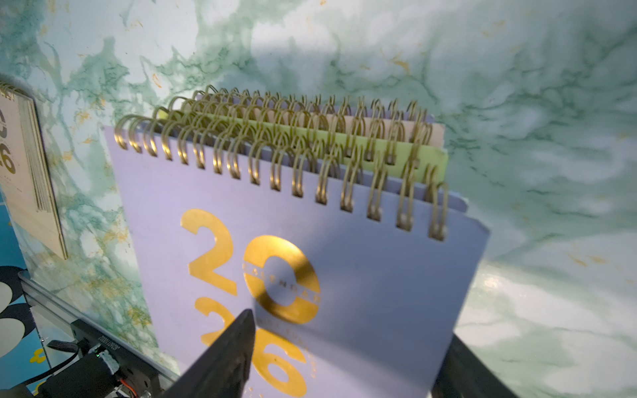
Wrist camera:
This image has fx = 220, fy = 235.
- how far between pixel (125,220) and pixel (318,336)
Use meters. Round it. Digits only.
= 0.27
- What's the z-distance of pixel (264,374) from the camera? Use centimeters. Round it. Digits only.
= 10
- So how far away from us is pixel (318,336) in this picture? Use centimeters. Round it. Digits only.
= 8
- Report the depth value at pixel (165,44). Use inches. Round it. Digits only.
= 7
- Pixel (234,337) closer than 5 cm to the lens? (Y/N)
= N.
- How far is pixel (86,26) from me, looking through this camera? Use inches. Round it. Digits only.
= 8
